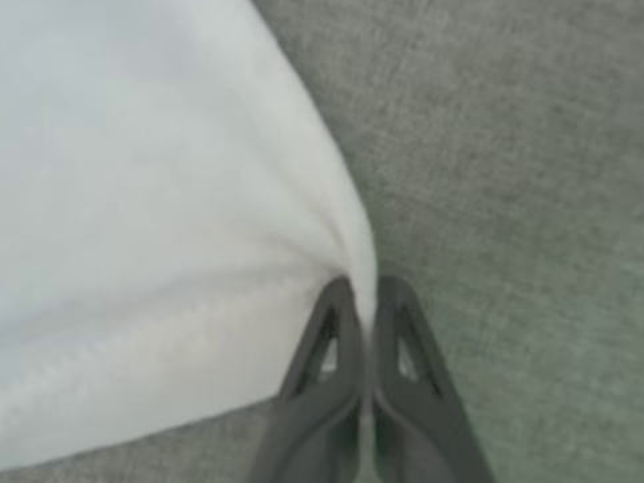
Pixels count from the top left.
What's the range from the camera to the surface at (x=99, y=404)?
It's about 9.9 cm away.
distance from camera to the surface at (x=280, y=94)?
About 9.3 cm from the camera.
How far back from the lens is the surface at (x=201, y=31)?
It's about 9.3 cm away.
How far away from the viewer does the surface at (x=569, y=268) sit?
9.8 cm.
Give me the range from the camera to the surface at (x=279, y=260).
Around 9.6 cm.
What's the range from the camera to the surface at (x=301, y=292)?
Approximately 9.7 cm.
Please report the distance between the lens and the surface at (x=629, y=16).
It's roughly 9.6 cm from the lens.
